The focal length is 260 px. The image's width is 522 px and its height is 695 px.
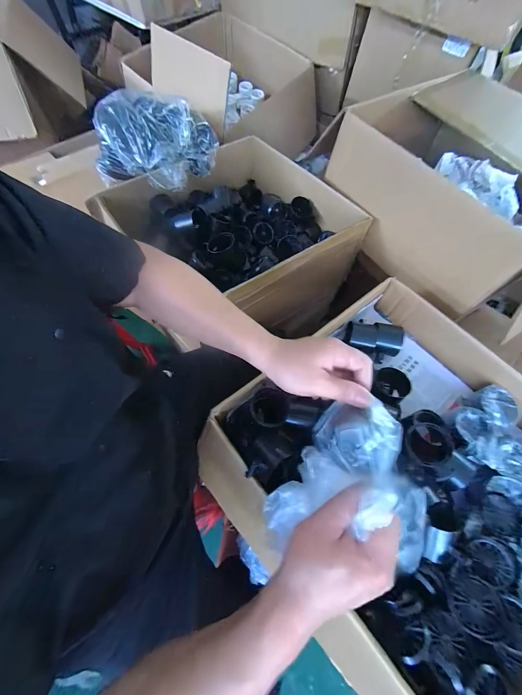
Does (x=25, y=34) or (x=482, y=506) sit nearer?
(x=482, y=506)

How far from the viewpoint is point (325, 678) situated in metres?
0.756

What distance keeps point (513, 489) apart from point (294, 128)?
117.9 cm

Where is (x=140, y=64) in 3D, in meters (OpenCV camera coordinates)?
(-0.402, -0.942, 0.881)

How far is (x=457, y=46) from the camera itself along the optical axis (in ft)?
2.697

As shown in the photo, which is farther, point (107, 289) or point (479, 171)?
point (479, 171)

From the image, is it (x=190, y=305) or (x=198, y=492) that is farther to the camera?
(x=198, y=492)

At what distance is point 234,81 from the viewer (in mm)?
1147

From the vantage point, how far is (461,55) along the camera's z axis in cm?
84.8

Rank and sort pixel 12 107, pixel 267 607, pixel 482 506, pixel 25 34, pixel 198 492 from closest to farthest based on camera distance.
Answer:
1. pixel 267 607
2. pixel 482 506
3. pixel 198 492
4. pixel 12 107
5. pixel 25 34

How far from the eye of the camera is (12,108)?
0.828 meters

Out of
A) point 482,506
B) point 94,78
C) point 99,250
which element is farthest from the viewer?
point 94,78

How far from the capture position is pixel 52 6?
1.357 meters

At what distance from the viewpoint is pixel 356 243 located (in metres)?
0.653

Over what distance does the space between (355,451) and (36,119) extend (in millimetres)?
1375

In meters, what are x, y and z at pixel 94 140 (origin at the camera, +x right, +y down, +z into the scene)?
(-0.474, -0.589, 0.751)

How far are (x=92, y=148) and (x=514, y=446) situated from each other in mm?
1178

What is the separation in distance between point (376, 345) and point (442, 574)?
1.100 ft

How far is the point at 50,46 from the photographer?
40.75 inches

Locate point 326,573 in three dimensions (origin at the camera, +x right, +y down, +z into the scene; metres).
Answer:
(0.052, 0.180, 0.211)

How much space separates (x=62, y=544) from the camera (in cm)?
30.8

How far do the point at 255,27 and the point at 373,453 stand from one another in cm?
152.2

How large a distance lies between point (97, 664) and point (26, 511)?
0.169 metres
